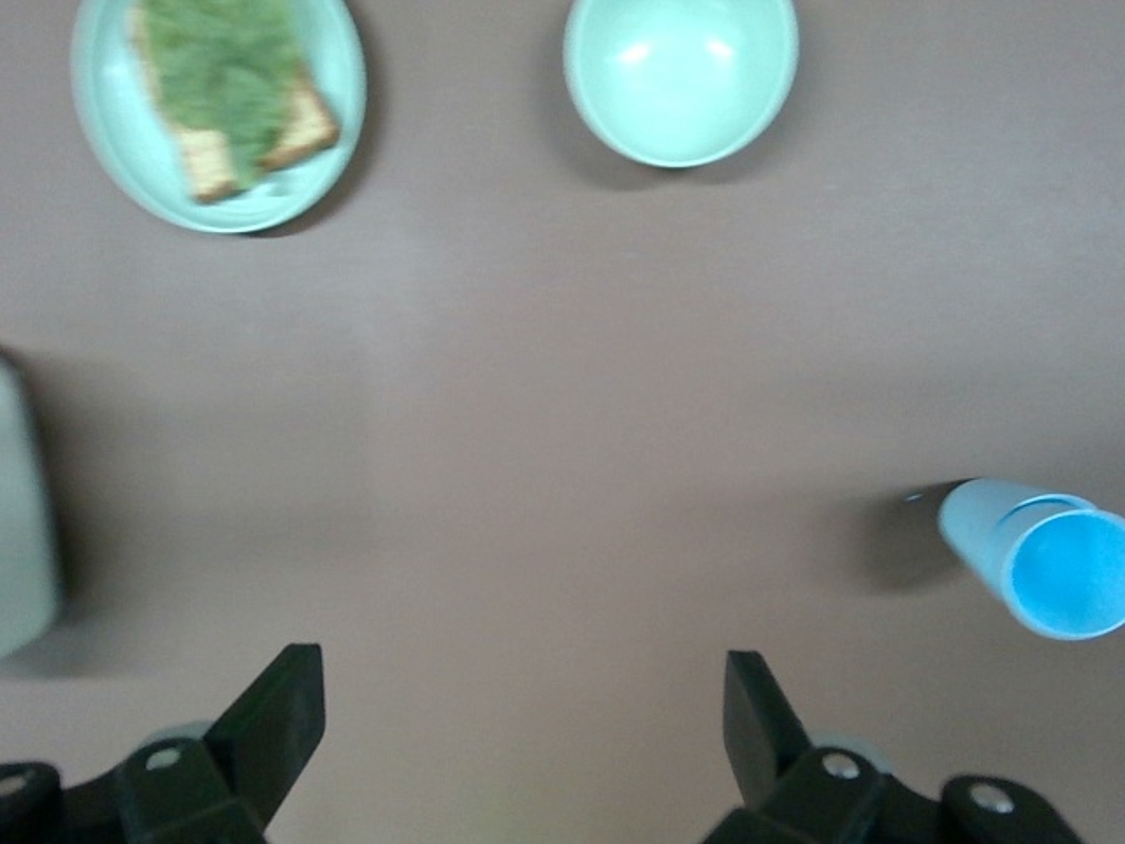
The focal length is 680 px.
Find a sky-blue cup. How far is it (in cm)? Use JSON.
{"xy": [1045, 549], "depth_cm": 45.5}
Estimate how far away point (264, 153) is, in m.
0.46
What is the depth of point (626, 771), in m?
0.56
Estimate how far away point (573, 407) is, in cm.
50.9
